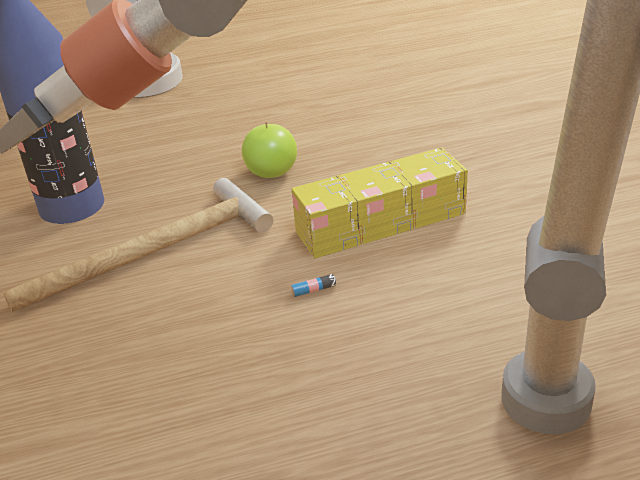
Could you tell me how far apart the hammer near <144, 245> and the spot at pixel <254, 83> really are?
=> 49cm
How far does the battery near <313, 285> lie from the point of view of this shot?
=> 93cm
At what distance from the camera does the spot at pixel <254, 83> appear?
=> 140cm
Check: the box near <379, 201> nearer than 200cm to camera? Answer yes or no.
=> Yes
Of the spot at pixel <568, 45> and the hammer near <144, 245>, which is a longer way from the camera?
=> The spot at pixel <568, 45>
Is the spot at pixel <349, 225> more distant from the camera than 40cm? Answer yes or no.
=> Yes
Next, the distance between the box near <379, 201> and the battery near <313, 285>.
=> 13cm
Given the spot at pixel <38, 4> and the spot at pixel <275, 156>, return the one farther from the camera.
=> The spot at pixel <38, 4>
